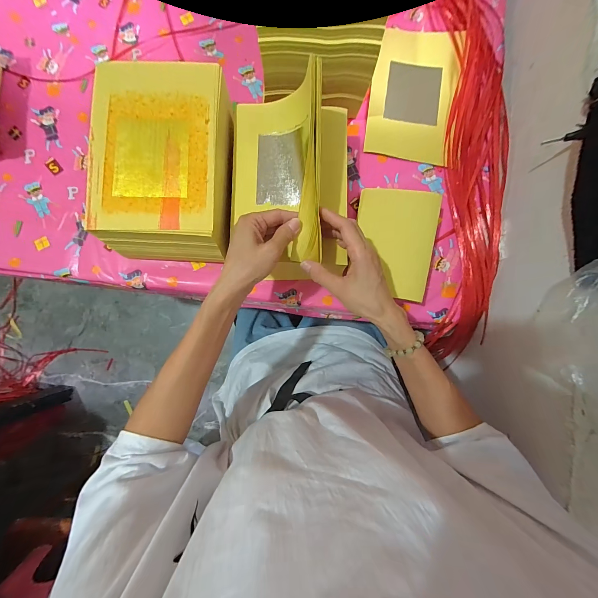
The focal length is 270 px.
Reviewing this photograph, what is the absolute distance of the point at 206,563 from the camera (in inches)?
7.26

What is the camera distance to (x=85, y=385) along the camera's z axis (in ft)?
3.63

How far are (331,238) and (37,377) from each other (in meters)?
1.41

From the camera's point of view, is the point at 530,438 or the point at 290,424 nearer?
the point at 290,424

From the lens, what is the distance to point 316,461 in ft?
0.81

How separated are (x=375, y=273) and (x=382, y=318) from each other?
0.05m

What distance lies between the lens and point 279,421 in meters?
0.31

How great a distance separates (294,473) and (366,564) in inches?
3.41

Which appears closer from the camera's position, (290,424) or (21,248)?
(290,424)

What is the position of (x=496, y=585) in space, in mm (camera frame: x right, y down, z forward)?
(119, 173, 161)

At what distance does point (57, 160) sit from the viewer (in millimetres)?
430

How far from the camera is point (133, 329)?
1.18m

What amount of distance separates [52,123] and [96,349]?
3.240ft

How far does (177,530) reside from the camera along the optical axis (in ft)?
0.77

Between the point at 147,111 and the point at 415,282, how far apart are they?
0.43 meters

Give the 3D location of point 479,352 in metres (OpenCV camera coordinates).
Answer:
(0.300, 0.089, 0.445)

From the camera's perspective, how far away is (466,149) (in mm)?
436

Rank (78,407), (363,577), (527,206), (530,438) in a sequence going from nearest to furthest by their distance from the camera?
(363,577) → (530,438) → (527,206) → (78,407)

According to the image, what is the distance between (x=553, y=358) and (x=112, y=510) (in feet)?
1.58

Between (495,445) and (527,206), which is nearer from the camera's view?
(495,445)

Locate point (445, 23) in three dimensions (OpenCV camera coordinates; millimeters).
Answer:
(250, -472, 457)

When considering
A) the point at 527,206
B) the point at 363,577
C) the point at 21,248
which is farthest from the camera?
the point at 21,248

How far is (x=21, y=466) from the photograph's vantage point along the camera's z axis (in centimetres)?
98.9
